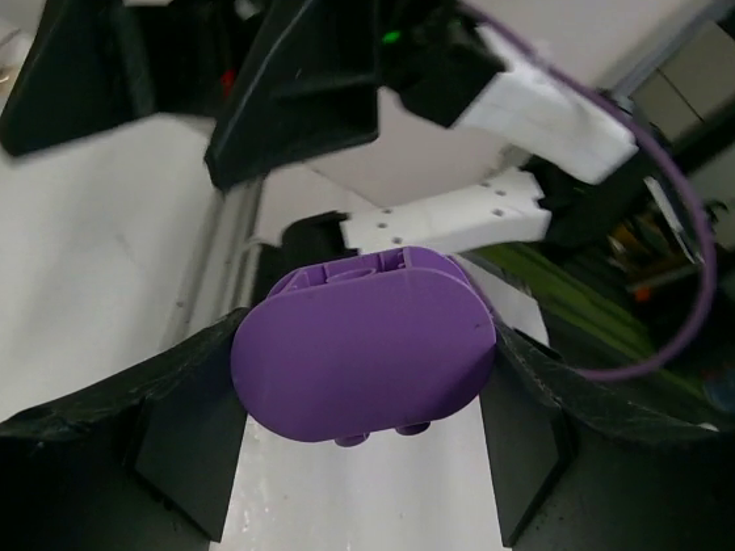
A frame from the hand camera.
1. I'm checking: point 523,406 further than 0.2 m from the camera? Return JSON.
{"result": false}
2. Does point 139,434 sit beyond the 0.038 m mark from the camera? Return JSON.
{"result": true}
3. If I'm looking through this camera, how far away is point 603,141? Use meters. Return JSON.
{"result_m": 0.411}
